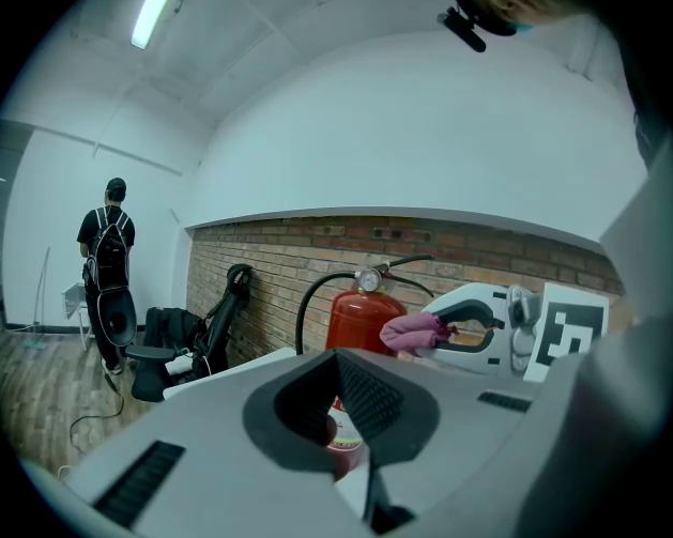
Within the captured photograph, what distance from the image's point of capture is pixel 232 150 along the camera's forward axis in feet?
3.716

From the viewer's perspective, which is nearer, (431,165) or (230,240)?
(431,165)

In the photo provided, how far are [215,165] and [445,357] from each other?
2.154m

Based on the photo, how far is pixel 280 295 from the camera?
34.22 inches

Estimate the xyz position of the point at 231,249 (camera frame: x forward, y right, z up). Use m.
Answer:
(1.167, -0.843, 0.156)

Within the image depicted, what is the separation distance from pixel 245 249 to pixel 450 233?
1.212 m

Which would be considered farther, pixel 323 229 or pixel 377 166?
pixel 323 229

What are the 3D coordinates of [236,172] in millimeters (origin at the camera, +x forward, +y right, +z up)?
(999, -745, 727)

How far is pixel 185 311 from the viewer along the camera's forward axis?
87.5 cm

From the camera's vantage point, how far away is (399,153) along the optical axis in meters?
0.483

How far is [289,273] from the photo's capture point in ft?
2.808

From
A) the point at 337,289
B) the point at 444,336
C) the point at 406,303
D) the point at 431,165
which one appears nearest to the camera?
the point at 444,336

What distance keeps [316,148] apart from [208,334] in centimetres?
123.5

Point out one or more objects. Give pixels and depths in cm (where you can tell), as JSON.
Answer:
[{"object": "cloth", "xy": [411, 331], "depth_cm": 17.0}, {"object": "extinguisher", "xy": [356, 312], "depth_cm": 22.9}, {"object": "person", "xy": [117, 195]}]

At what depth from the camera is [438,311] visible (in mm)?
168

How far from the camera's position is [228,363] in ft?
3.610

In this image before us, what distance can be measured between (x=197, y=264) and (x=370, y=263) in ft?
6.384

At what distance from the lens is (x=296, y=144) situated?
2.371 feet
